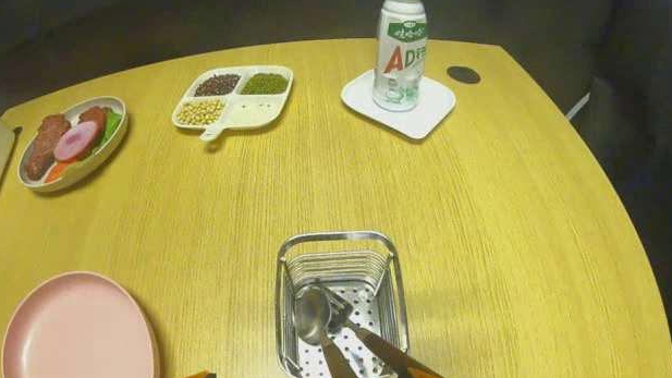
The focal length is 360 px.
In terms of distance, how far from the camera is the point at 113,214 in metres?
0.368

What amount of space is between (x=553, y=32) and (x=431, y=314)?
2.154 ft

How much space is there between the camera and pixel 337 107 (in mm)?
480

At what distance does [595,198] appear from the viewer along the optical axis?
1.196 feet

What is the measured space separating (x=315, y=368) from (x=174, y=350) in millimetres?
129

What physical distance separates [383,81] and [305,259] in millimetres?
296

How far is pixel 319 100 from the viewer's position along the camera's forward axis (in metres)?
0.493

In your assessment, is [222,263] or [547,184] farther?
[547,184]

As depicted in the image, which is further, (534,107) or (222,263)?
(534,107)

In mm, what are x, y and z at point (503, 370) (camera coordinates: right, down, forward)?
(147, 169, 241)

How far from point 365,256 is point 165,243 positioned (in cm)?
21.9

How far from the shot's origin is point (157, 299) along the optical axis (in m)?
0.295

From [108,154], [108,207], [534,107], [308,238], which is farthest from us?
[534,107]

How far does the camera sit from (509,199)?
1.193ft

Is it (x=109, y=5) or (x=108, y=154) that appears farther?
(x=109, y=5)

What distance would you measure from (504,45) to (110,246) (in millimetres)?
788

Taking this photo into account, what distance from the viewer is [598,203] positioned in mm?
360

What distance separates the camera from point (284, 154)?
421 millimetres

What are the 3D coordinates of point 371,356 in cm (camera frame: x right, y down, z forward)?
(3.0, 14.7, 24.7)

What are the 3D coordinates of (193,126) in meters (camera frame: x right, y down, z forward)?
(-0.188, -0.101, 0.448)

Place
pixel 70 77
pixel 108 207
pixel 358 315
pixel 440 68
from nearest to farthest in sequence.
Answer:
pixel 358 315
pixel 108 207
pixel 440 68
pixel 70 77

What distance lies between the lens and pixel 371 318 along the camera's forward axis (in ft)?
0.910

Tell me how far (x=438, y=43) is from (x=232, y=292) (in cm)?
60.9
